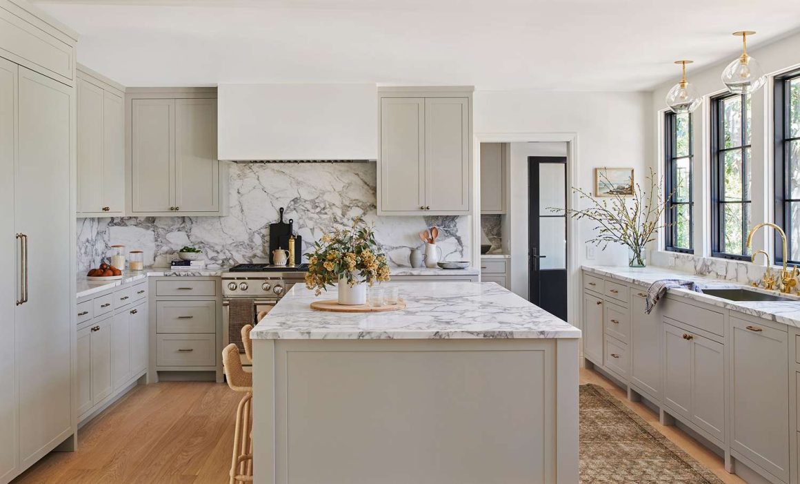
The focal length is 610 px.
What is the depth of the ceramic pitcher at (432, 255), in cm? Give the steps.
Edges: (433, 243), (431, 268)
True size ≈ 22.0 cm
Size in pixels = √((433 - 431)² + (268 - 243)²) = 25 px
Distance = focal length · true size / size in pixels = 610 · 22.0 / 25 = 536.8 cm
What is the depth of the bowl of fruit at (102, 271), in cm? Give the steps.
Edges: (88, 271), (122, 271)
True size ≈ 24.9 cm
Size in pixels = 122 - 88 = 34 px
Distance = focal length · true size / size in pixels = 610 · 24.9 / 34 = 446.7 cm
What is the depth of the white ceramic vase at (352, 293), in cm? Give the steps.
Edges: (338, 291), (366, 291)
True size ≈ 14.1 cm
Size in pixels = 366 - 338 = 28 px
Distance = focal length · true size / size in pixels = 610 · 14.1 / 28 = 307.2 cm
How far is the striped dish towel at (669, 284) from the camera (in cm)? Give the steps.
Edges: (645, 312), (702, 290)
True size ≈ 39.1 cm
Size in pixels = √((702 - 645)² + (312 - 290)²) = 61 px
Distance = focal length · true size / size in pixels = 610 · 39.1 / 61 = 391.0 cm
